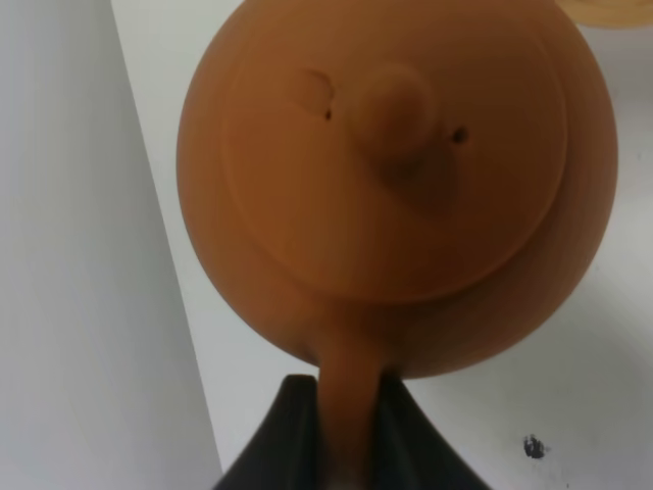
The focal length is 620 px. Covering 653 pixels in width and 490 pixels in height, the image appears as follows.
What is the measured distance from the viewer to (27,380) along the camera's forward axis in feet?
1.280

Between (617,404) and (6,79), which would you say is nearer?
(617,404)

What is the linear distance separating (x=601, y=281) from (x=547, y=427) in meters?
0.056

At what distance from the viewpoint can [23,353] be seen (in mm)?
391

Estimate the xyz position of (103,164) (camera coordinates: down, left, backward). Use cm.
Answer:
(-5.8, 15.8, -43.2)

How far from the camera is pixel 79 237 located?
419 millimetres

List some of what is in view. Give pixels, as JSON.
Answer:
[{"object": "brown teapot", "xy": [398, 184]}]

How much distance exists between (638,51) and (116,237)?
353mm

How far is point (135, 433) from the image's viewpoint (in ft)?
1.405

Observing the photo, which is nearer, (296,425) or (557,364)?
(296,425)

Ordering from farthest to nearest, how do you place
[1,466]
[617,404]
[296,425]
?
1. [1,466]
2. [617,404]
3. [296,425]

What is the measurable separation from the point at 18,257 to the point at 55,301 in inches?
1.41

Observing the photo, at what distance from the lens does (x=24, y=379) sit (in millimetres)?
390

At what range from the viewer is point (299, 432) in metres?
0.096

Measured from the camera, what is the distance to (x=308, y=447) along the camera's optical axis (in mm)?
95

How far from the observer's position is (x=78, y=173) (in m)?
0.422

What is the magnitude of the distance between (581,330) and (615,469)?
4.5 cm

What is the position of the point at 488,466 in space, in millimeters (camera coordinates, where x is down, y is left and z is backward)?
(81, -58, -231)
